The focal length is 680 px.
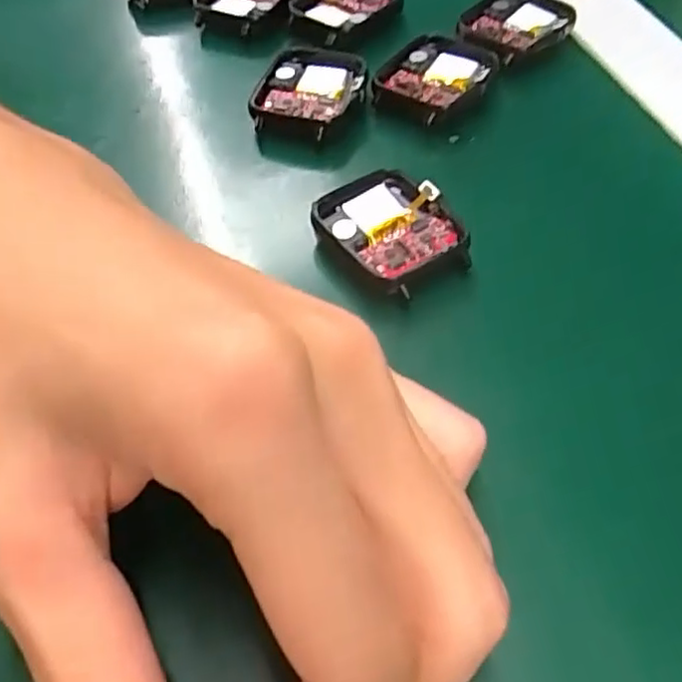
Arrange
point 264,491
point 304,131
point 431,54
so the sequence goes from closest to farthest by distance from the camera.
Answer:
point 264,491
point 304,131
point 431,54

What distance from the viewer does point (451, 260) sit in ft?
0.664

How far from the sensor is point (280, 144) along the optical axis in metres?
0.245

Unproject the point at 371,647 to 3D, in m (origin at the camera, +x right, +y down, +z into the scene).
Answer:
(0.005, 0.045, 0.100)

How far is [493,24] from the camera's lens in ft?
0.927

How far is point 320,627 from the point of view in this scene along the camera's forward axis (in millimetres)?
99

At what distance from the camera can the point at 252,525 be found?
3.82 inches

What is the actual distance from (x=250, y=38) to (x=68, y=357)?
0.213 m

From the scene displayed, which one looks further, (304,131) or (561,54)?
(561,54)

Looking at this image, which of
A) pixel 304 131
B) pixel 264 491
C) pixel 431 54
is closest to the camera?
pixel 264 491

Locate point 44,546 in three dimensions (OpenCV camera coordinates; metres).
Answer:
(-0.050, 0.035, 0.115)

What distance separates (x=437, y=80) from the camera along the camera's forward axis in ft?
0.845

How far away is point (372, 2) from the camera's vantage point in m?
0.291

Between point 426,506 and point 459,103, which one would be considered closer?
point 426,506

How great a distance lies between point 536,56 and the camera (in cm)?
27.0

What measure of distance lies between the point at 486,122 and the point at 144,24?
0.161 meters

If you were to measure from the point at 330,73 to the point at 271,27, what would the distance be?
0.044 metres

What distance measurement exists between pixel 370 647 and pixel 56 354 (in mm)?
70

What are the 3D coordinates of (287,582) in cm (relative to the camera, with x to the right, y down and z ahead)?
(-0.8, 3.5, 9.8)

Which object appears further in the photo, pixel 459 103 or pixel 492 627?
pixel 459 103

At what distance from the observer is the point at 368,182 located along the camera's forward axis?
0.219 metres

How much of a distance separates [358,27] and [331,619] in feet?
0.816

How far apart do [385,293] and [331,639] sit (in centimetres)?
11.5
